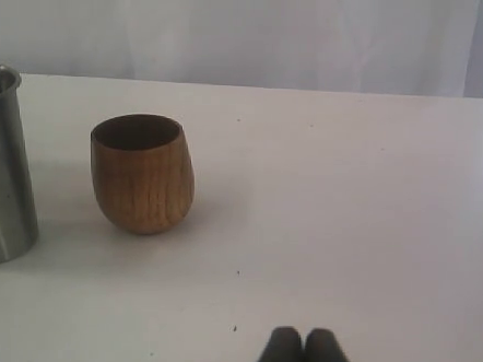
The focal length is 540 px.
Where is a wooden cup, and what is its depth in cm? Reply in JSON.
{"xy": [142, 175], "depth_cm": 41.9}
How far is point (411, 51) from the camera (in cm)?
77.3
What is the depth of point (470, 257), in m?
0.45
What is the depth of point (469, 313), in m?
0.40
